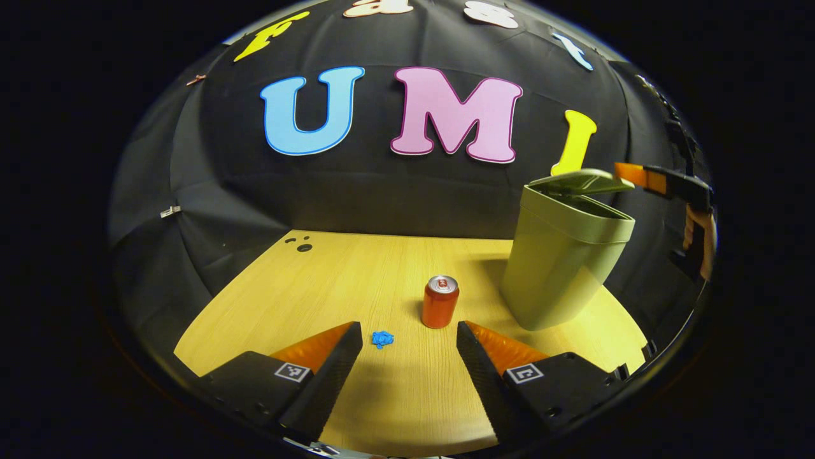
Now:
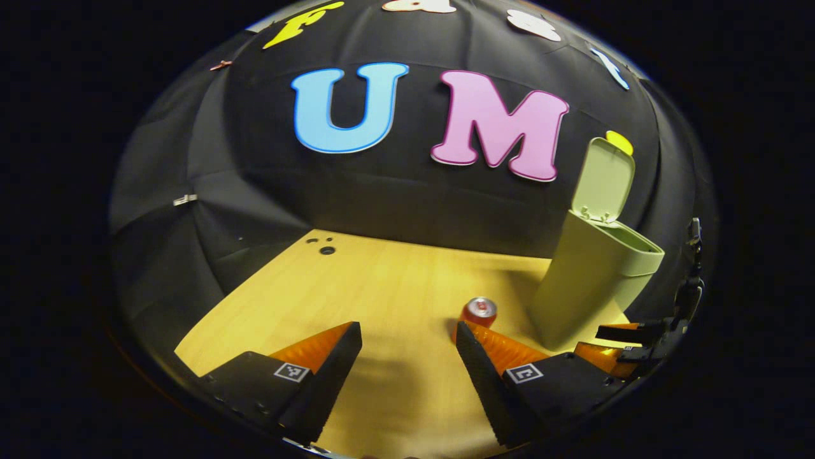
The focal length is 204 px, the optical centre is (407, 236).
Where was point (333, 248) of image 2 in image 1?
[310, 246]
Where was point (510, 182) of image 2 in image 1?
[470, 166]
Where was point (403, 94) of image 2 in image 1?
[361, 94]
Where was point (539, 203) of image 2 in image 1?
[503, 185]
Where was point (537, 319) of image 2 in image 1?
[508, 296]
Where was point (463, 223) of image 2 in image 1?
[429, 211]
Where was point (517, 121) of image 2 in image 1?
[470, 108]
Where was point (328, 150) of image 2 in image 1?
[297, 152]
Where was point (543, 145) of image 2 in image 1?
[498, 129]
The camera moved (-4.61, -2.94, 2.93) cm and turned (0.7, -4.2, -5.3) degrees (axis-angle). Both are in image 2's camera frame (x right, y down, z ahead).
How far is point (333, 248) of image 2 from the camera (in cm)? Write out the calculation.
Match in image 1: (310, 246)
Lens distortion: small
Corrected for the turn = (310, 246) rotated by (-0.7, 4.2, 5.3) degrees = (327, 240)
Disparity in y = 240 − 248 = -8 px, too small to triangulate
Estimated depth ≈ 64.1 cm
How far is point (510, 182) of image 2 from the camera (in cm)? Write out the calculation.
Match in image 1: (470, 166)
Lens distortion: too large to triangulate
Estimated depth ≈ 50.5 cm
